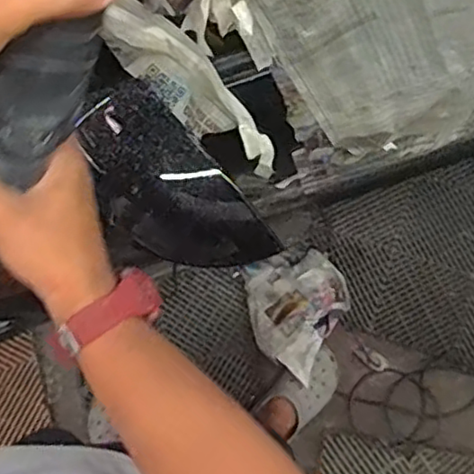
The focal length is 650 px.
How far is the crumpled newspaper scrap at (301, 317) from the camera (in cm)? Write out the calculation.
Edge pixels: (304, 247), (304, 387)
Physical size ≈ 31.9 cm
Size in pixels = 387 - 247 = 140 px
Depth = focal length · physical size / size in pixels = 650 · 31.9 / 140 = 148.1 cm
